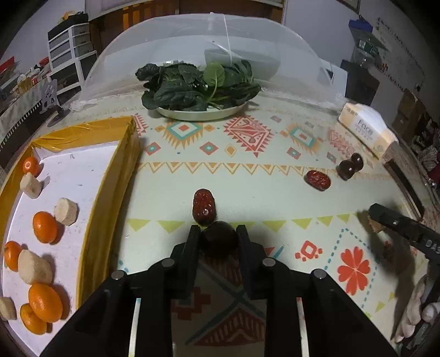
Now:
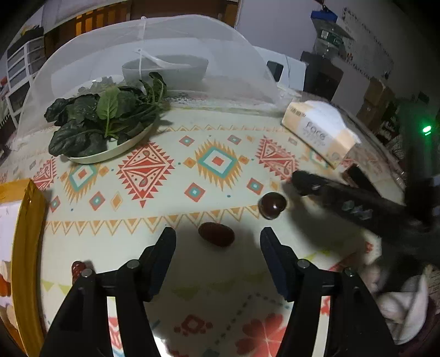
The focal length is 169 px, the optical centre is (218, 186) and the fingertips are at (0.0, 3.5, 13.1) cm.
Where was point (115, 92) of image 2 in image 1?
[220, 67]
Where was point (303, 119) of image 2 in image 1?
[356, 117]
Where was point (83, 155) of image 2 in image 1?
[189, 110]
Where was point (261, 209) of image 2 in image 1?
[340, 171]
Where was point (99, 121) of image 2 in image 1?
[204, 87]
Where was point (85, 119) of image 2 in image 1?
[195, 81]
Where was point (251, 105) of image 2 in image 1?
[316, 102]
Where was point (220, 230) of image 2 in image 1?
[321, 176]
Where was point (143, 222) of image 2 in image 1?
[260, 167]
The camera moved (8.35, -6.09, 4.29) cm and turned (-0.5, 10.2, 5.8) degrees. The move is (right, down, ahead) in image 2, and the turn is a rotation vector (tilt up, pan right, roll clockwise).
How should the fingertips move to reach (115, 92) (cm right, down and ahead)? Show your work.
In image 1: (220, 67)
Lens distortion: too large to triangulate
Depth by eye ≈ 17.0 cm
Right of the camera ≈ -13.8 cm
Down from the camera ≈ -12.5 cm
Offset = (right, down, depth) - fingertips = (-13.8, -12.5, 17.0) - (0.0, 3.5, 13.1) = (-13.8, -16.0, 3.9) cm
Between the fingers? no
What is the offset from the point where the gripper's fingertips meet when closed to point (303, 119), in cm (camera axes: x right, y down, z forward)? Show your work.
In image 1: (356, 117)
Lens distortion: too large to triangulate
Depth by eye ≈ 25.5 cm
Right of the camera ≈ 15.0 cm
Down from the camera ≈ -11.7 cm
Offset = (right, down, depth) - fingertips = (15.0, -11.7, 25.5) - (0.0, 3.5, 13.1) = (15.0, -15.2, 12.4) cm
Between the fingers? no
